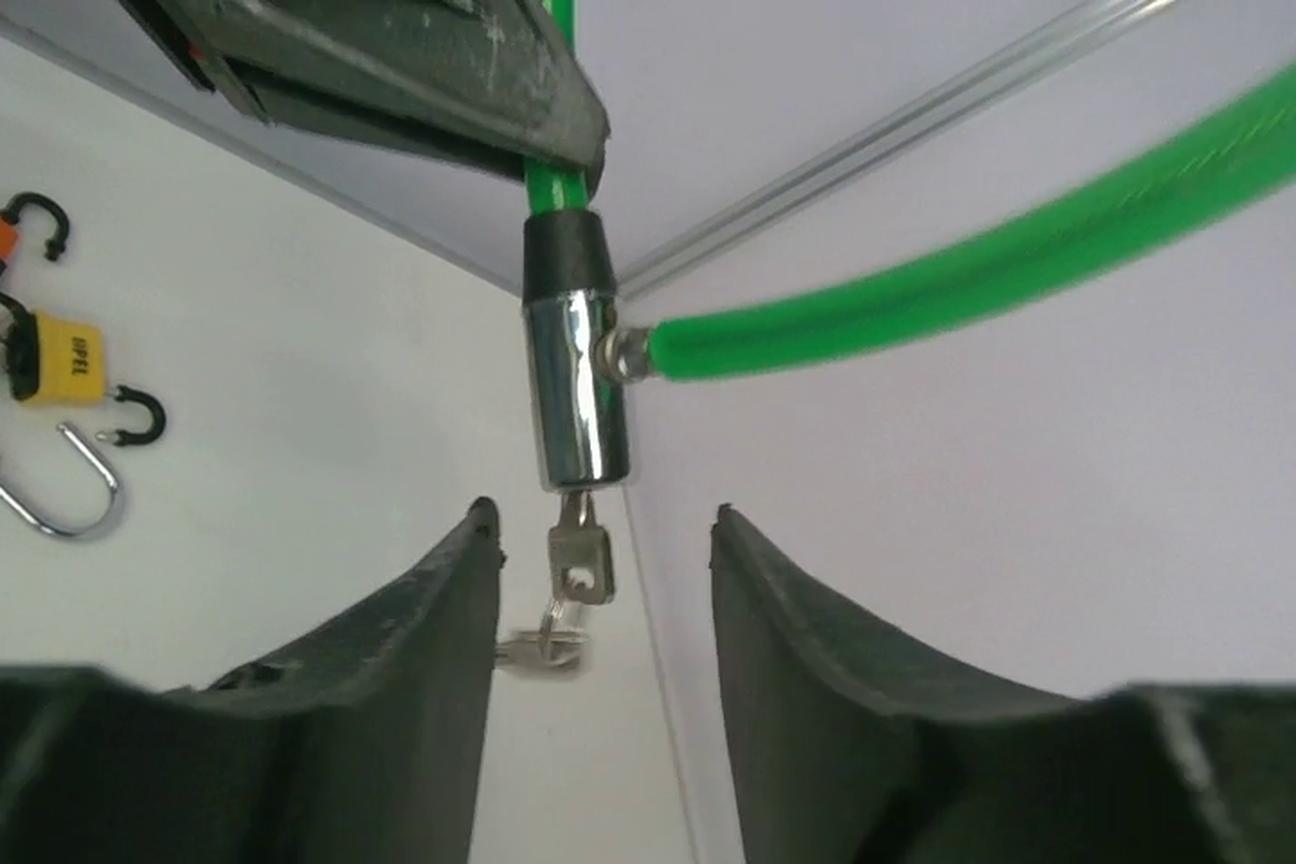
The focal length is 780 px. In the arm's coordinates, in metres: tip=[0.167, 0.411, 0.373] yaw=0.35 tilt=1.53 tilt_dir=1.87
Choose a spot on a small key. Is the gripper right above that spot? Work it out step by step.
Small key: at (578, 544)
Going straight down, the gripper lands at: (581, 530)
Gap right in the picture: about 0.002 m
Gap up in the picture: about -0.002 m
Picture right, in the arm's axes = (cos(yaw), sin(yaw)) = (cos(0.35), sin(0.35)) = (0.939, 0.343)
Picture up, in the arm's axes = (-sin(yaw), cos(yaw)) = (-0.343, 0.939)
Move = gap right * picture right + gap up * picture up = 0.002 * (0.939, 0.343) + (-0.002) * (-0.343, 0.939) = (0.003, -0.001) m
Target = tip + move = (0.167, 0.411) + (0.003, -0.001) = (0.170, 0.410) m
Distance to move = sqrt(0.003^2 + (-0.001)^2) = 0.003 m
Lined up (within 0.02 m)? 0.003 < 0.02, so yes
